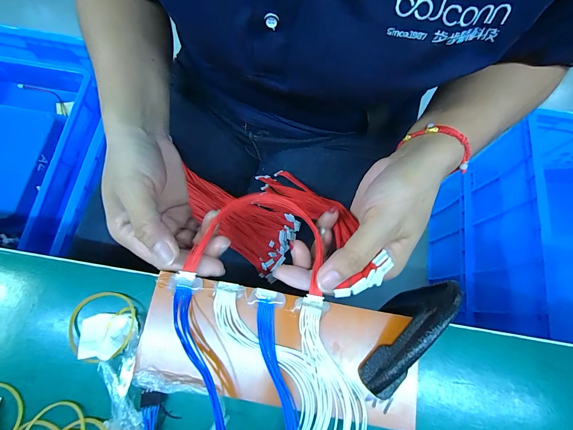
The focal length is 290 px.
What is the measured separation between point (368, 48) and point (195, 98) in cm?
27.3

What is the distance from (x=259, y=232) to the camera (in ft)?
1.121

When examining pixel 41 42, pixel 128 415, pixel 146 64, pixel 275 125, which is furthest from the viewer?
pixel 41 42

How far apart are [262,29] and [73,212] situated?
51.1 cm

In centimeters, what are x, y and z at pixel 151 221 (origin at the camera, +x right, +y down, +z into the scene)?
(-9.5, 0.5, 20.5)

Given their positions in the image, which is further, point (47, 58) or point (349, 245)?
point (47, 58)

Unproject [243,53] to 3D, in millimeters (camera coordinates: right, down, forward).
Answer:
(-36, -133, 242)

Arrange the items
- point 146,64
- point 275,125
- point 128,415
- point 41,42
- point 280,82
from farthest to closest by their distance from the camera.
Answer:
point 41,42, point 275,125, point 146,64, point 280,82, point 128,415

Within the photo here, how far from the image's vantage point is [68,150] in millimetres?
614

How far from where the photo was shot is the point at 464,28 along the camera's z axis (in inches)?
7.61

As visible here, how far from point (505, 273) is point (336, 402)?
2.054 ft

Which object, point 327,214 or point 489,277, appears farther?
point 489,277

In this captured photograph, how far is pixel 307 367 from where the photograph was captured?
20.1cm

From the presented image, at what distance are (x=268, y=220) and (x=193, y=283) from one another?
146 mm

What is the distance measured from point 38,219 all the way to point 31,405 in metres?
0.487

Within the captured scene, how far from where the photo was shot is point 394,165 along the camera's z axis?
23.1 cm

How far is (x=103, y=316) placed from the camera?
8.31 inches

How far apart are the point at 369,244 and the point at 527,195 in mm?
603

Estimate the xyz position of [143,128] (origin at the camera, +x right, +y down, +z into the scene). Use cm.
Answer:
(-12.5, -7.5, 25.6)

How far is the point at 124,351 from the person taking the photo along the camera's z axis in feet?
0.659

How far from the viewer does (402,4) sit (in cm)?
18.9

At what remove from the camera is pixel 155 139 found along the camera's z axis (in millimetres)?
259
